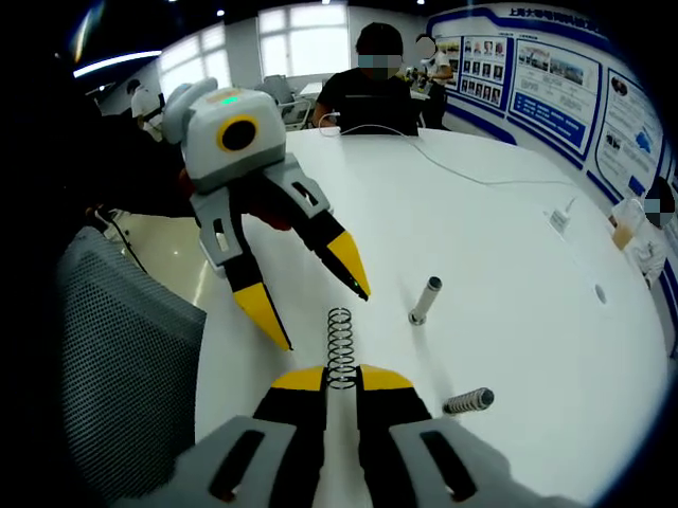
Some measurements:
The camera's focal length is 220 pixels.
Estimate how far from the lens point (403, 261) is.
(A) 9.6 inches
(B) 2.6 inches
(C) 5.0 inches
(A) 9.6 inches
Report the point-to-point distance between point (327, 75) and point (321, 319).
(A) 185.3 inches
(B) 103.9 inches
(A) 185.3 inches
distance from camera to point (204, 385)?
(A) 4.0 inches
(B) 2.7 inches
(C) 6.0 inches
(C) 6.0 inches
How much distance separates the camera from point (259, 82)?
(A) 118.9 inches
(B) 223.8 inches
(A) 118.9 inches
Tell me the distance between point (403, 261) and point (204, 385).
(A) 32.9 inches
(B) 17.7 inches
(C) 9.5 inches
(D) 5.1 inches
(C) 9.5 inches
